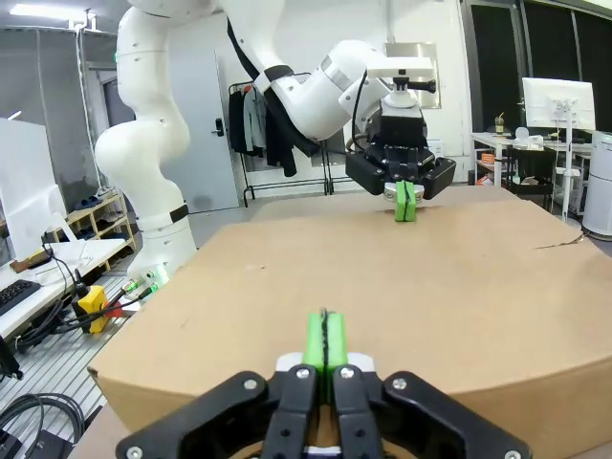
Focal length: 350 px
### Depth-wise, how much farther is the spot at pixel (581, 208) than the spot at pixel (118, 165)?
approximately 1.95 m

### Range to the spot at pixel (113, 57)?
approximately 3.20 m

### how far behind the spot at pixel (513, 185), depth-wise, is the spot at pixel (505, 94)?
approximately 1.16 m

### Report the depth value at the spot at pixel (251, 420).
approximately 0.09 m

### Estimate the camera's range to the spot at pixel (546, 69).
approximately 3.21 m

### How far from the spot at pixel (251, 420) is the spot at pixel (118, 165)?
approximately 0.58 m

